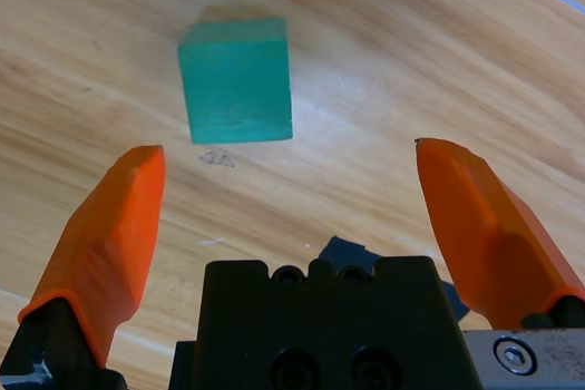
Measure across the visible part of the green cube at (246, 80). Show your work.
Physical size ~ 4.1 cm
Edges: (182, 85), (290, 77)
Apparent size = sqrt((290 - 182)**2 + (85 - 77)**2) = 108 px
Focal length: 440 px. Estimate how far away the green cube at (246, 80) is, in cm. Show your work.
Distance = focal length * physical size / apparent size = 440 * 4.1 / 108 = 16.7 cm
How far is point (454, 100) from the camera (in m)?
0.21
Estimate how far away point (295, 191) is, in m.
0.23
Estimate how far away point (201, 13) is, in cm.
19.2
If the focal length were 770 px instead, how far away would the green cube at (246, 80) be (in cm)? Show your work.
Distance = focal length * physical size / apparent size = 770 * 4.1 / 108 = 29.2 cm
